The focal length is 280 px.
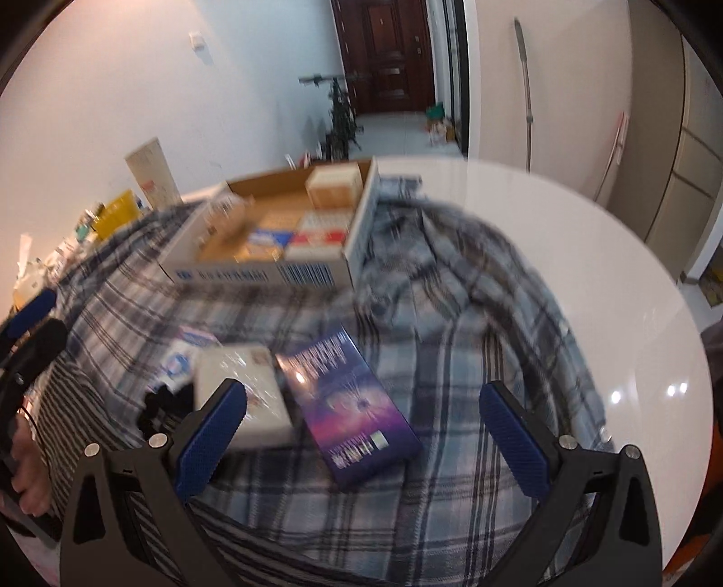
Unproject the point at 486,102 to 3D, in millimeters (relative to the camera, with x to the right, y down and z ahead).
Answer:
(615, -966, 987)

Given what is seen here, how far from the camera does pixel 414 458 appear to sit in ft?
0.47

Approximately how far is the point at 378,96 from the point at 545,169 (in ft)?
9.88

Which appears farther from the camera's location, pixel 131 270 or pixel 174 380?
pixel 131 270

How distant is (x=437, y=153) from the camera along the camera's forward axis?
2.19 m

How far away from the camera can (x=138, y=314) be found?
0.900 ft

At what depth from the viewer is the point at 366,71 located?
282.6 centimetres

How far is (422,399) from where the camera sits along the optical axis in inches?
6.52

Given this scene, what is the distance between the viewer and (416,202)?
0.916 ft

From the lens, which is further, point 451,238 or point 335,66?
point 335,66

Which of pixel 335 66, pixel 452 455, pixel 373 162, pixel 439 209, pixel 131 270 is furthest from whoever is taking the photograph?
pixel 335 66

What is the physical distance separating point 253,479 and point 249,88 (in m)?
1.81

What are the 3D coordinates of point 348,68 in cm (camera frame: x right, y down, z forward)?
(-16.5, -319.8, 280.9)

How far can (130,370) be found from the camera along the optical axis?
21.6 cm

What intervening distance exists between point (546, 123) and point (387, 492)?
1.59 meters

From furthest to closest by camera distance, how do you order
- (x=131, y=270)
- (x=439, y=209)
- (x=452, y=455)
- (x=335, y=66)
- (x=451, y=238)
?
(x=335, y=66) → (x=131, y=270) → (x=439, y=209) → (x=451, y=238) → (x=452, y=455)

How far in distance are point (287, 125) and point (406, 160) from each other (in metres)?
1.78

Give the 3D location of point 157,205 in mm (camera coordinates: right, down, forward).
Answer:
(-416, -197, 435)

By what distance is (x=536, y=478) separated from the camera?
0.184 feet

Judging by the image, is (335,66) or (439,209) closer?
(439,209)

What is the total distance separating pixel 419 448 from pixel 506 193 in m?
0.35

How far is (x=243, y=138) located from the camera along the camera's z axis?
1256 millimetres

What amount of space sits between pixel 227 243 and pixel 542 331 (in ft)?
1.16

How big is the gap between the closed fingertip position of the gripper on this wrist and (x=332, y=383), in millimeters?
37

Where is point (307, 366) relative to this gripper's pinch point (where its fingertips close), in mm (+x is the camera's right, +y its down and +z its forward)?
(-34, 4, 39)

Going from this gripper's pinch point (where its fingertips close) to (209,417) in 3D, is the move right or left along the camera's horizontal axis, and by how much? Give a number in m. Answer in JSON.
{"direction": "left", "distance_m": 0.052}

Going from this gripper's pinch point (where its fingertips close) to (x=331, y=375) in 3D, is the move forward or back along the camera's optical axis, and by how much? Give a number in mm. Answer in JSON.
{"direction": "forward", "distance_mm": 34}
